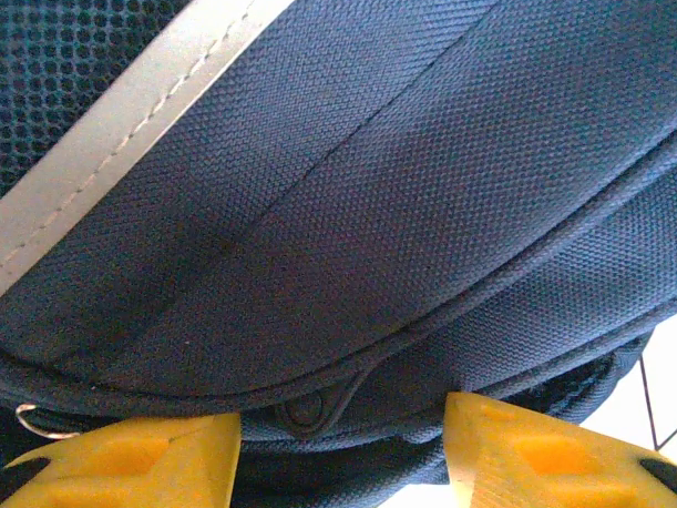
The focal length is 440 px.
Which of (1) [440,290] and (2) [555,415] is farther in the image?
(2) [555,415]

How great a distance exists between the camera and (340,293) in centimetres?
8.2

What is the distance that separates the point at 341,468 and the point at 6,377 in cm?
7.2

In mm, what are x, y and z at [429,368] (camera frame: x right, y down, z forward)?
(19, 24, 90)

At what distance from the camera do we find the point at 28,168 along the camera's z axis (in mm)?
70

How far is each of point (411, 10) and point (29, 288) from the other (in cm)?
8.0

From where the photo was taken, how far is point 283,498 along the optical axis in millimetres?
102

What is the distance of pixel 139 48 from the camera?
0.07m

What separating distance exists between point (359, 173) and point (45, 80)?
0.168 ft

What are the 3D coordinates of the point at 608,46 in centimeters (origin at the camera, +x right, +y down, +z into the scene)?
(4.4, -3.4, 7.1)

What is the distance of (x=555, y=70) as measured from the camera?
7.2cm

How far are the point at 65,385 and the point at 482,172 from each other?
8.5 cm

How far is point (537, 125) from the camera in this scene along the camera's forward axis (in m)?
0.07

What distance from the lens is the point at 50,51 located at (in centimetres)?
6.5

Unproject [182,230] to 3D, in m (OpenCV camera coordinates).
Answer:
(-0.027, -0.004, 0.076)

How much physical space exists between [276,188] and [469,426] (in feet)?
0.18

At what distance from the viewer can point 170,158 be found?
72 millimetres

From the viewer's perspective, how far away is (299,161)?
0.08 metres

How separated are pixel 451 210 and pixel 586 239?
0.03 meters

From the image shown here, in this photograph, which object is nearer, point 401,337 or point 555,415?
point 401,337
